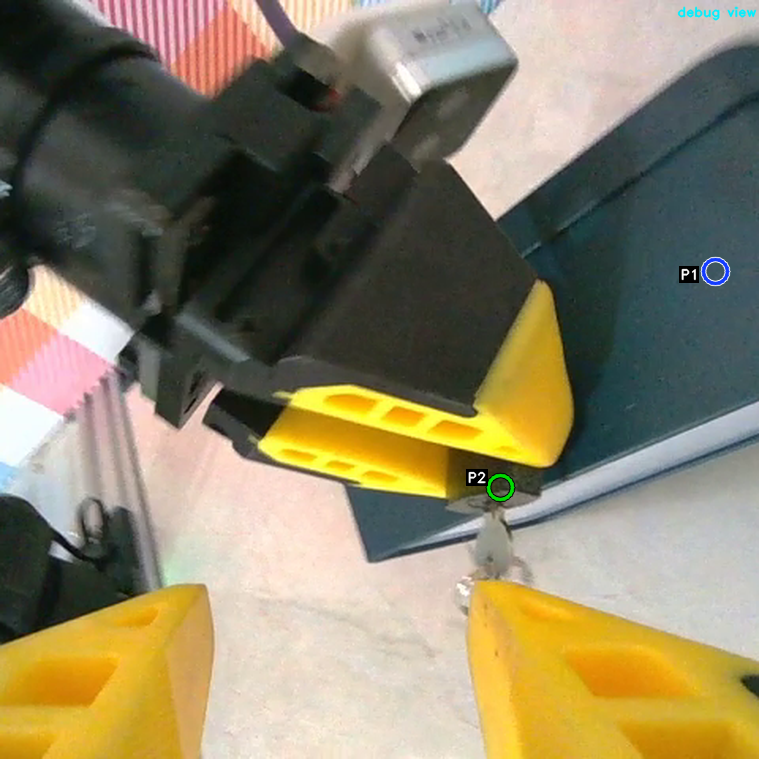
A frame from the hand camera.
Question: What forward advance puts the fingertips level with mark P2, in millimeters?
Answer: 51

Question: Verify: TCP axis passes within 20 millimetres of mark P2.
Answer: No.

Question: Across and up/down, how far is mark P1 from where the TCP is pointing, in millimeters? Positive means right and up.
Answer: +85, +34

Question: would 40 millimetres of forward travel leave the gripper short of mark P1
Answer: Yes.

